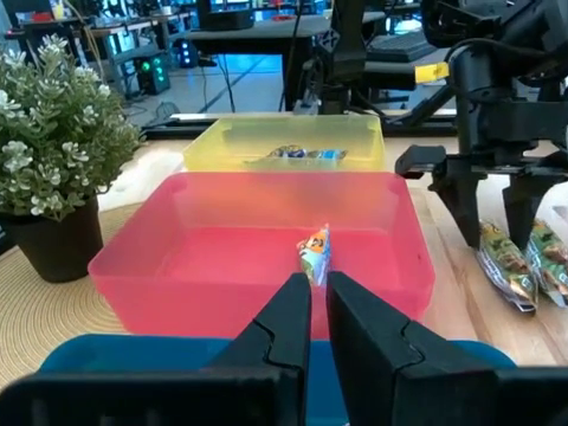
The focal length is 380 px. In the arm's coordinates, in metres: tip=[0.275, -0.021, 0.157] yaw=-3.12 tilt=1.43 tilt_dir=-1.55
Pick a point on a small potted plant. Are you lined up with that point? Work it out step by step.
Small potted plant: at (19, 137)
Where the gripper would land if it went straight down: below the picture
Offset right in the picture ≈ -0.215 m
Offset up in the picture ≈ 0.205 m
Picture right, in the arm's axes = (cos(yaw), sin(yaw)) = (cos(-3.12), sin(-3.12)) = (-1.000, -0.022)
Picture up, in the arm's axes = (-sin(yaw), cos(yaw)) = (0.022, -1.000)
Move = offset right * picture right + offset up * picture up = -0.215 * (-1.000, -0.022) + 0.205 * (0.022, -1.000) = (0.220, -0.200) m
New position = tip + move = (0.275, -0.021) + (0.220, -0.200) = (0.495, -0.221) m
Length of the move = sqrt(0.220^2 + (-0.200)^2) = 0.297 m
Lined up (within 0.02 m)? 0.297 >= 0.02, so no
